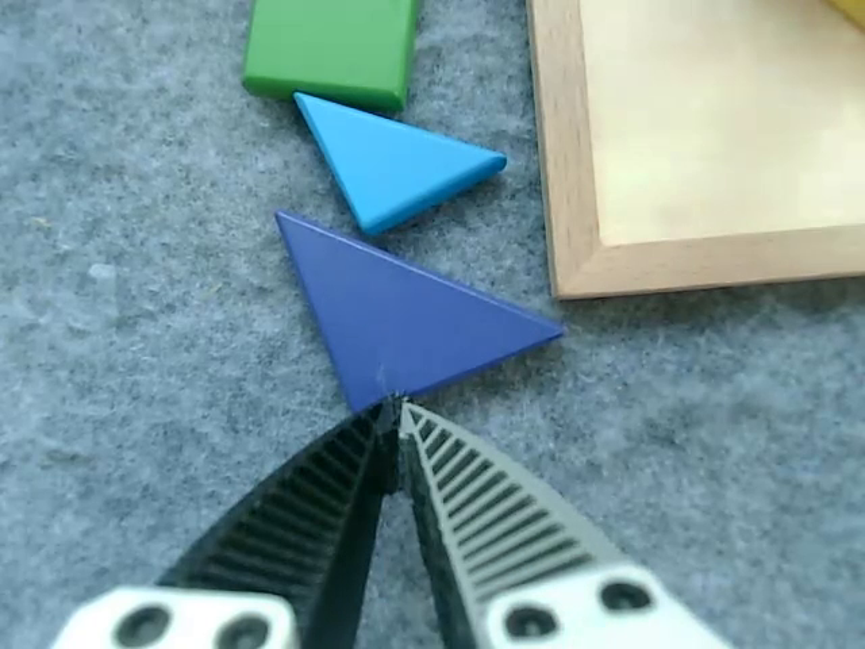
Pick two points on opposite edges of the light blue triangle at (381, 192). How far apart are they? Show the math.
Real span ≈ 2.4 cm
Endpoints: (369, 234), (403, 123)
Apparent span = √((403 - 369)² + (234 - 123)²) = 116 px
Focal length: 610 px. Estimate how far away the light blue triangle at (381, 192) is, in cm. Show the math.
Distance = focal length × real span / apparent span = 610 × 2.4 / 116 = 12.6 cm
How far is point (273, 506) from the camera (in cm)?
9.4
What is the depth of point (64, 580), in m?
0.134
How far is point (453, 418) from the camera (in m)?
0.131
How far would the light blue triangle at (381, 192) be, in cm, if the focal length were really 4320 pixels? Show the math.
Distance = focal length × real span / apparent span = 4320 × 2.4 / 116 = 89.4 cm
